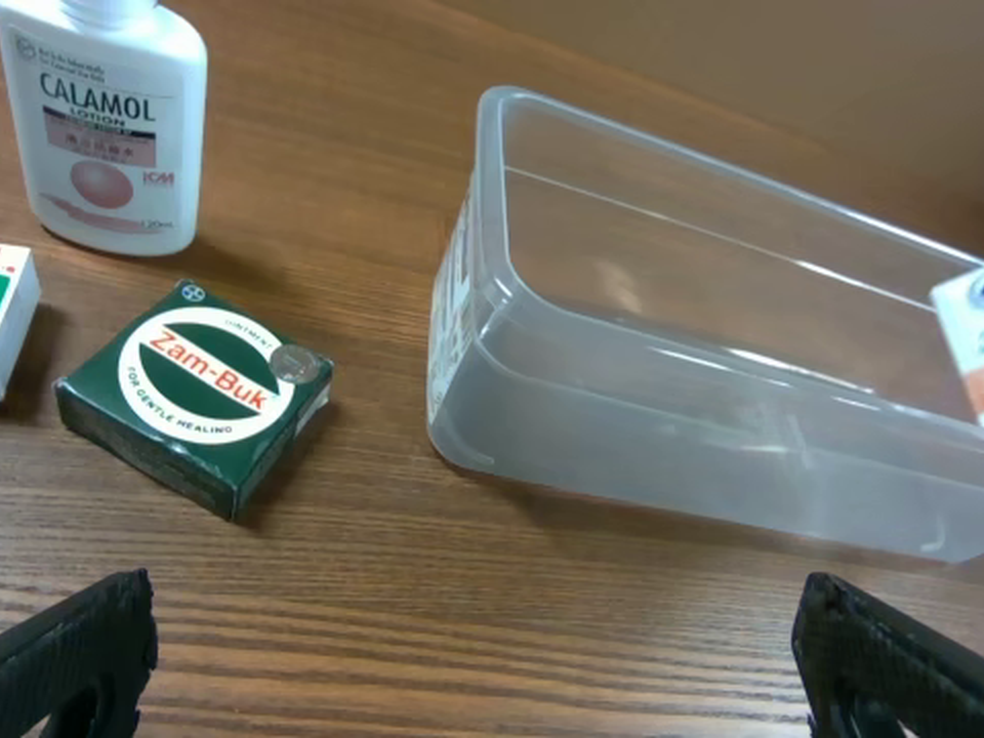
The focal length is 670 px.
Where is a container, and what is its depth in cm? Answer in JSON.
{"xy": [689, 359], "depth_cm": 20.3}
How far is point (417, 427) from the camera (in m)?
0.27
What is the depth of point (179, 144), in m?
0.24
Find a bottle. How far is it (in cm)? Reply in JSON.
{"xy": [105, 60], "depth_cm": 20.8}
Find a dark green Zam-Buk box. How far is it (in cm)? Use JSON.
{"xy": [197, 396], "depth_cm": 21.6}
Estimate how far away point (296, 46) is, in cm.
42.4
